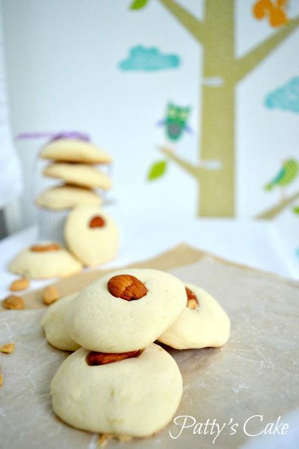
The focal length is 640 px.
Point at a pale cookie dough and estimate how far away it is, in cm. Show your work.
Position in the image: (118, 392)
Endpoints: (52, 396), (182, 390)
Size in the image = √((182 − 52)² + (396 − 390)²) = 130 px
True size ≈ 5.2 cm
Distance from the camera = focal length × true size / size in the image = 640 × 5.2 / 130 = 25.6 cm
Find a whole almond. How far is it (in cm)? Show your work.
Position in the image: (109, 357)
Endpoints: (86, 360), (140, 353)
Size in the image = √((140 − 86)² + (360 − 353)²) = 54 px
True size ≈ 2.3 cm
Distance from the camera = focal length × true size / size in the image = 640 × 2.3 / 54 = 27.3 cm
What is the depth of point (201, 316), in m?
0.301
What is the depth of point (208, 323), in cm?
29.9
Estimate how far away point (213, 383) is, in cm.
27.5
